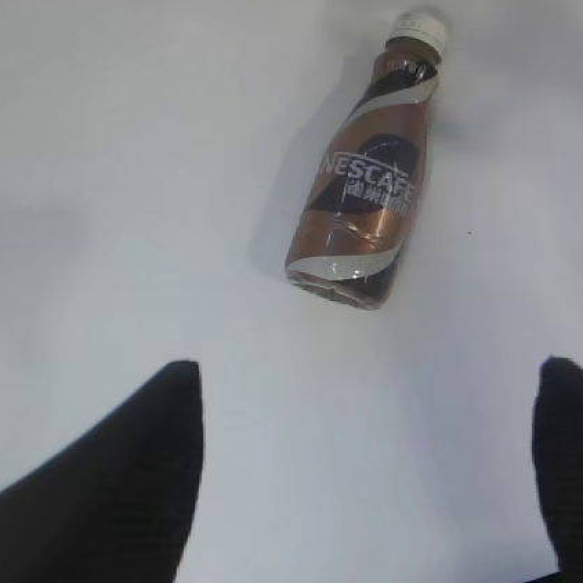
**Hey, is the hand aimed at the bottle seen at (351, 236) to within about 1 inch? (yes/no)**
No.

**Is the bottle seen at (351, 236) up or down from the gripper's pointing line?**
Down.

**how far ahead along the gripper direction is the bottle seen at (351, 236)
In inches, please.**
8.4 inches.

